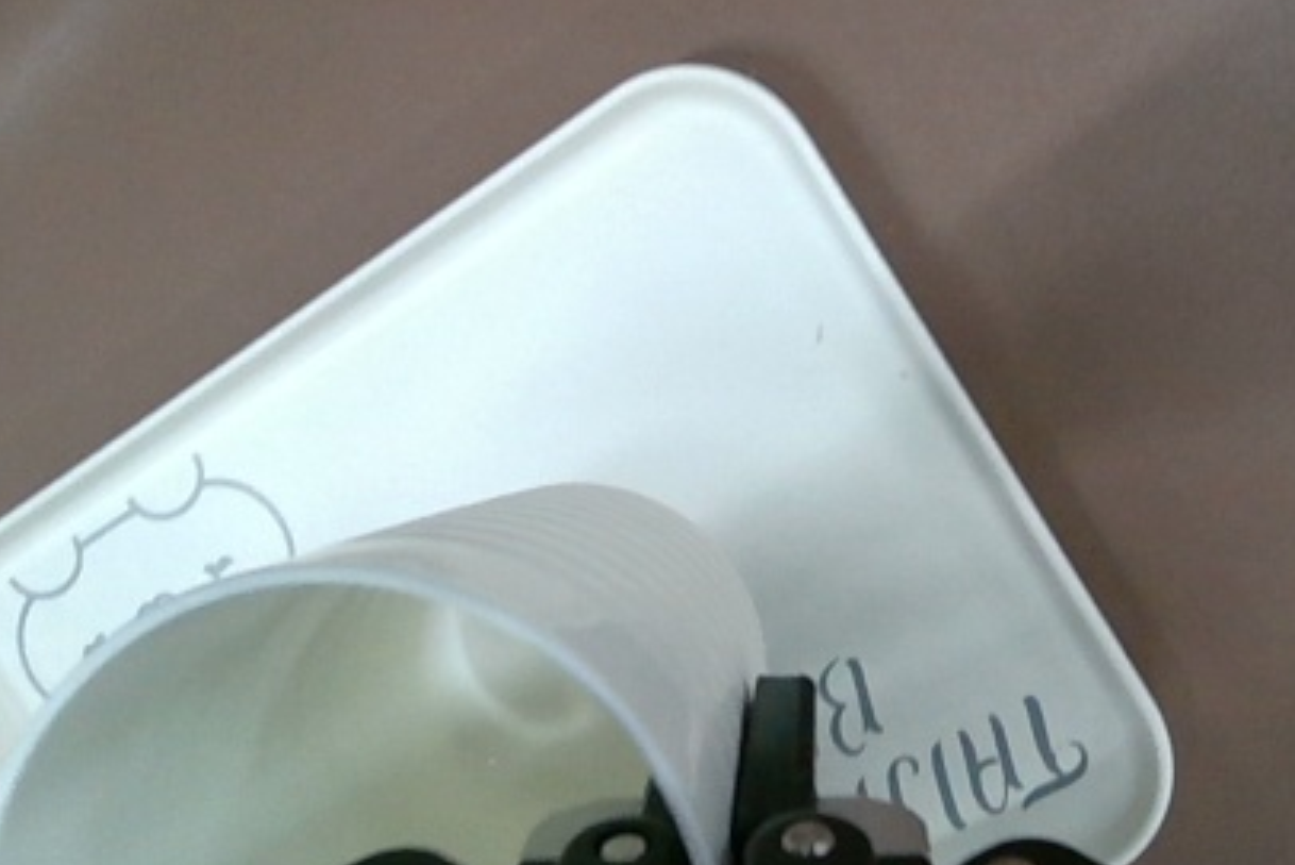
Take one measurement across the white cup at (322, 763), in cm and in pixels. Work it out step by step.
Real size ~ 7.5 cm
Edge pixels: (6, 770), (736, 754)
Size in the image = sqrt((736 - 6)**2 + (770 - 754)**2) = 730 px
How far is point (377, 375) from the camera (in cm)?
32.6
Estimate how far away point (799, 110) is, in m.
0.30
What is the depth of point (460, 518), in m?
0.18
